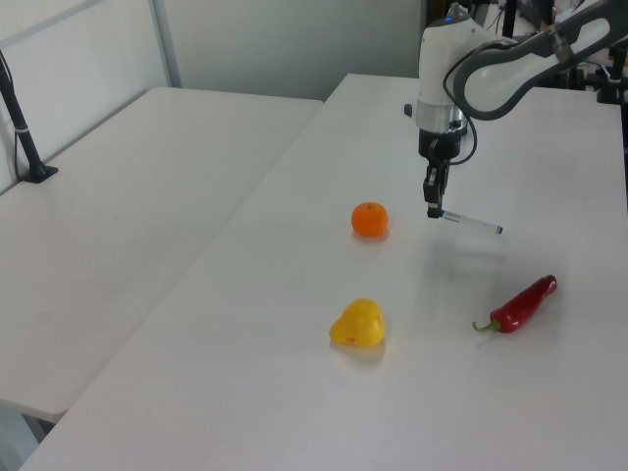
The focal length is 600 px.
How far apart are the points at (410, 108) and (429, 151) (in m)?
0.089
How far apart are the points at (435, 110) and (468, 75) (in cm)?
12.9
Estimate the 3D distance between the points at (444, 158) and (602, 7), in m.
0.343
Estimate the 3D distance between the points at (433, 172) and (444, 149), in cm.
4.6
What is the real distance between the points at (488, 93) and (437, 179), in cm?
23.1
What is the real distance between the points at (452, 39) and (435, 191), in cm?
26.1
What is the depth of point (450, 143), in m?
1.045
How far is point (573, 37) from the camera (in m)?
0.824
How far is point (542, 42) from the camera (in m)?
0.838
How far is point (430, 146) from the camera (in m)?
1.053
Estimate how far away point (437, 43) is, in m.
0.960
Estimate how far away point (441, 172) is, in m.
1.075
